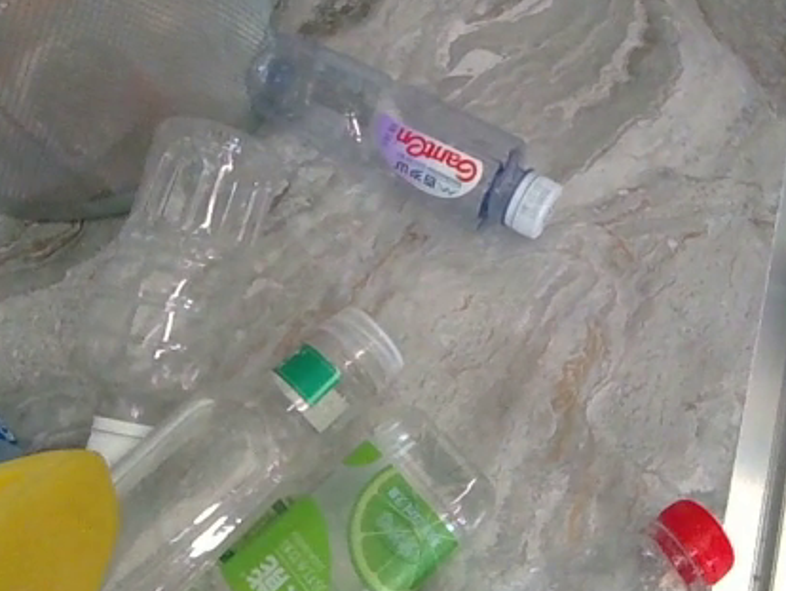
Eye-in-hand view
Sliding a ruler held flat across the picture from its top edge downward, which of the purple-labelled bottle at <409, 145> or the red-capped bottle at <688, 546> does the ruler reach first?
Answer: the purple-labelled bottle
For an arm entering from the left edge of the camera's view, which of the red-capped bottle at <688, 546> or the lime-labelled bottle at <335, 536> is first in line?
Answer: the lime-labelled bottle
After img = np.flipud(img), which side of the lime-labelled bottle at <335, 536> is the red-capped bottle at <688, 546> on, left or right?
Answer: right
